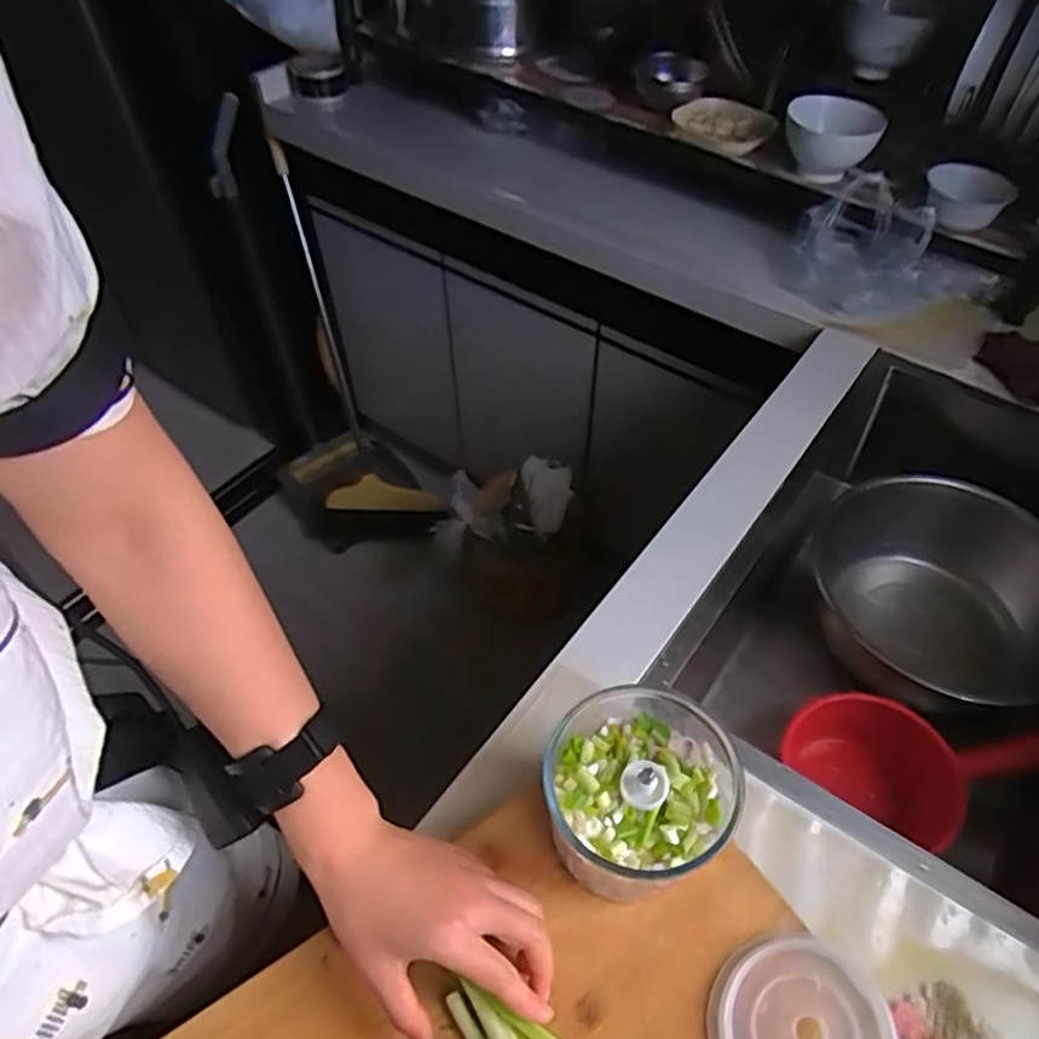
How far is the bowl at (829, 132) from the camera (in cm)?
96.3
